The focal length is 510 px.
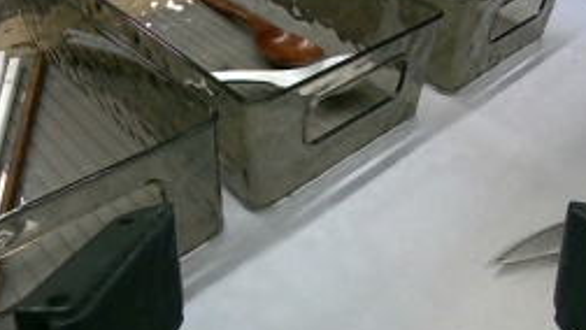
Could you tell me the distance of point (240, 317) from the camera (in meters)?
0.239

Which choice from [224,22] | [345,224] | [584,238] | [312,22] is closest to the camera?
[584,238]

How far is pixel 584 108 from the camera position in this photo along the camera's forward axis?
37.1cm

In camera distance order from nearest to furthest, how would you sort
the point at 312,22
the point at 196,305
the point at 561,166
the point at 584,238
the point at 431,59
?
the point at 584,238 → the point at 196,305 → the point at 561,166 → the point at 431,59 → the point at 312,22

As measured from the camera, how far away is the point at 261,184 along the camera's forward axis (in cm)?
27.3

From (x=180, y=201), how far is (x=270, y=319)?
7.0cm

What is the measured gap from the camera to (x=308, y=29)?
41.7cm

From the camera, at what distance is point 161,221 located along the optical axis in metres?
0.091

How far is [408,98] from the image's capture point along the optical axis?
335 mm

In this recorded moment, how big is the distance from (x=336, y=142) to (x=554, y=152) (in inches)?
6.16

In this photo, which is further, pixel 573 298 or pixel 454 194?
pixel 454 194

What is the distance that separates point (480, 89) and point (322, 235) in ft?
0.642

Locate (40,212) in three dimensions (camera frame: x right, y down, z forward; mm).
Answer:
(-91, 17, 188)

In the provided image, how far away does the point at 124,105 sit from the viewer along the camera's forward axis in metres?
0.316

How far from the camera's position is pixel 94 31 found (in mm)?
314

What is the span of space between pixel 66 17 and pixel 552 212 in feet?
1.074

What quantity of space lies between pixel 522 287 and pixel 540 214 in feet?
0.192

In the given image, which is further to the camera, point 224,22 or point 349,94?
point 224,22

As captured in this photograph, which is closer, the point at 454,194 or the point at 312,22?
the point at 454,194

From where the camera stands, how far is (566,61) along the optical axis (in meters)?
0.421

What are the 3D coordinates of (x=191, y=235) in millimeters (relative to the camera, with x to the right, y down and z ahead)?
(-50, 36, 257)

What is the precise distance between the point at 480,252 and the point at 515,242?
0.023m

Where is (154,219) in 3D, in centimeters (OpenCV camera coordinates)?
(-2.4, 1.0, 9.2)
